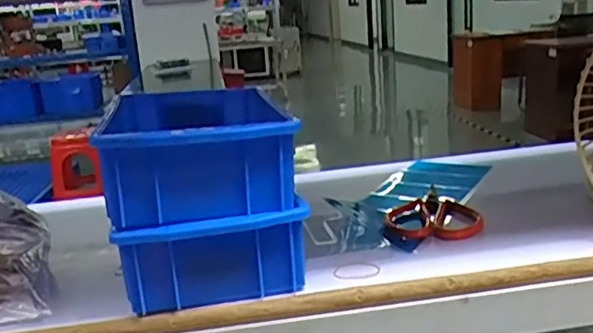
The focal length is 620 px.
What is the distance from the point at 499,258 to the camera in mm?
478

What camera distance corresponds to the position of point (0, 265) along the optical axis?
43.3cm

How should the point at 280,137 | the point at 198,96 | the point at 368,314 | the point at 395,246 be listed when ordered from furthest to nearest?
the point at 198,96 → the point at 395,246 → the point at 368,314 → the point at 280,137

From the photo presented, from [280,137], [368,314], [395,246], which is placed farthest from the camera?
[395,246]

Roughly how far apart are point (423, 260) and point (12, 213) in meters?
0.33

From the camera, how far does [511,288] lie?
0.45 m

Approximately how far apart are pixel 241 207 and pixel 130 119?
0.640ft

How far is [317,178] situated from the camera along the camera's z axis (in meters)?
0.71

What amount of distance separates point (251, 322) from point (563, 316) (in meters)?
0.23

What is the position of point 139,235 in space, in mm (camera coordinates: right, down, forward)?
(-101, 44, 398)

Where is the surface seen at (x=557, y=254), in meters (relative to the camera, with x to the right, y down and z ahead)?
(0.203, 0.068, 0.480)

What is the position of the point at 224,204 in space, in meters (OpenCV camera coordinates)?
(-0.048, 0.025, 0.407)

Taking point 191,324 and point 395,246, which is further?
point 395,246

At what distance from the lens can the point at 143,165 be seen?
38.4cm

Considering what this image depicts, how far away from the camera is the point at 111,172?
1.267ft

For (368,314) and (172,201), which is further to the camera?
(368,314)

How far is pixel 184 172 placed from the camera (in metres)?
0.39

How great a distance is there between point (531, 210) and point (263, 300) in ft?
1.01

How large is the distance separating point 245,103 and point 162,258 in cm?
21.2

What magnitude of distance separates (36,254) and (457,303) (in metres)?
0.31

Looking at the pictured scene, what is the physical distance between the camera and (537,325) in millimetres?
456

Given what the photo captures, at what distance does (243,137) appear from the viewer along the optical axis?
1.274ft

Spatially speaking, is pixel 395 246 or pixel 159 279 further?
pixel 395 246
